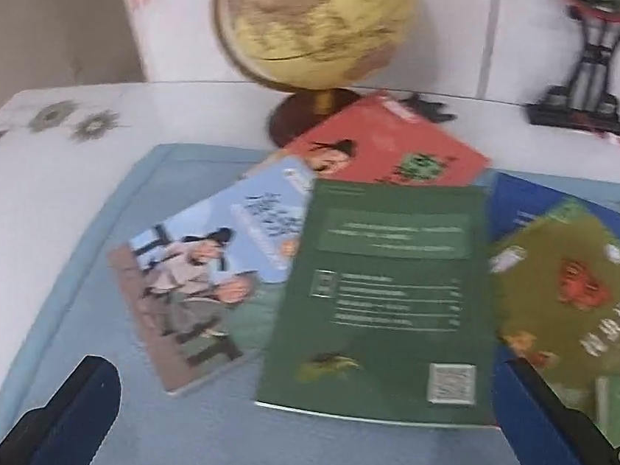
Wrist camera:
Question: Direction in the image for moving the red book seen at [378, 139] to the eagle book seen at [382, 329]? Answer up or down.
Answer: down

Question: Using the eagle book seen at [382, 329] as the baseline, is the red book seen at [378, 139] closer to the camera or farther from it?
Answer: farther

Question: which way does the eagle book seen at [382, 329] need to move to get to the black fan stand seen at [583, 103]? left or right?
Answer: right

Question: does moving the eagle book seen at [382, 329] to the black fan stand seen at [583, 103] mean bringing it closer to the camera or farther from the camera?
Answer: farther

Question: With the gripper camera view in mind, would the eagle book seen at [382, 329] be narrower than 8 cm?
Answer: no

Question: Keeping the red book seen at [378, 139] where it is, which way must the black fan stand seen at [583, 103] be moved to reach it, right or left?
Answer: left

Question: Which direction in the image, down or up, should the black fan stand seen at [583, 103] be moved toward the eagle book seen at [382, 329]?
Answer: down

